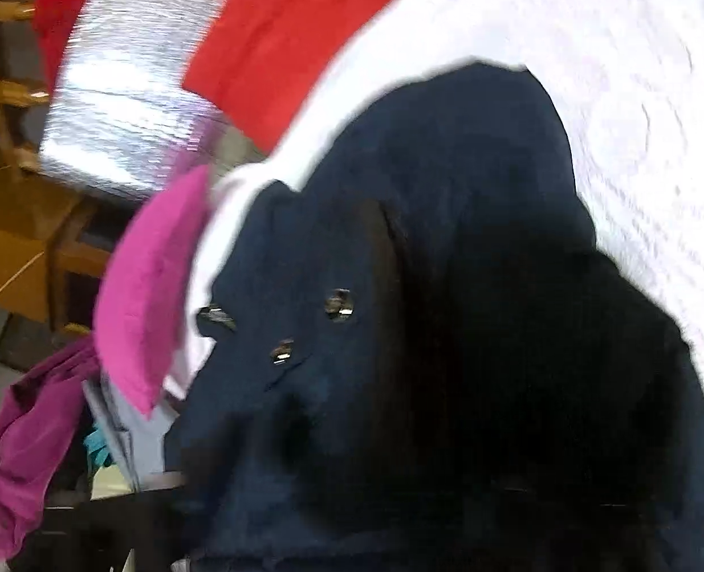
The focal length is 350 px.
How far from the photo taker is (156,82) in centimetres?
65.7

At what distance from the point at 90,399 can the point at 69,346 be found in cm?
31.2

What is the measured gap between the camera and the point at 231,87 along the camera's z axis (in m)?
0.600

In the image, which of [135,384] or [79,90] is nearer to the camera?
[135,384]

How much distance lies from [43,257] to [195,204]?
0.642 metres

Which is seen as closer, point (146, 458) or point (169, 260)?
point (169, 260)

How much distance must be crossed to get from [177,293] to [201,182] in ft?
0.592

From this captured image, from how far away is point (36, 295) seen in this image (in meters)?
0.757

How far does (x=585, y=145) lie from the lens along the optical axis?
110 millimetres

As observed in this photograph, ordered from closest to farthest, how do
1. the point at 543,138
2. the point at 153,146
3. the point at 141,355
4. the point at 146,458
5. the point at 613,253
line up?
the point at 613,253 → the point at 543,138 → the point at 141,355 → the point at 146,458 → the point at 153,146

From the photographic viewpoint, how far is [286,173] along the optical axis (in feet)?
1.407

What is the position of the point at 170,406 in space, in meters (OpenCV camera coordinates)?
(-0.374, 0.244, 0.621)

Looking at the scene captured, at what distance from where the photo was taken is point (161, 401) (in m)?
0.616

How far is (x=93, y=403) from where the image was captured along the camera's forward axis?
621 mm

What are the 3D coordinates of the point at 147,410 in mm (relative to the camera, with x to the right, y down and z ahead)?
(-327, 194, 465)

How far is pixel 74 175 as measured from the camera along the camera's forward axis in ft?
2.451

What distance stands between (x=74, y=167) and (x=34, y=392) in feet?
2.128

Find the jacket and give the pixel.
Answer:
(441, 346)
